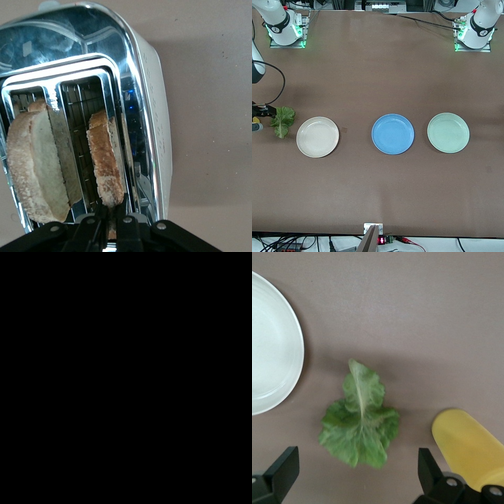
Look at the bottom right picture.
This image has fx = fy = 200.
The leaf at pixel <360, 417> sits 29.8 cm from the camera.
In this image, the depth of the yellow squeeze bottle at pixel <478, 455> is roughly 20.7 cm.
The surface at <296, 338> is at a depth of 26.9 cm.
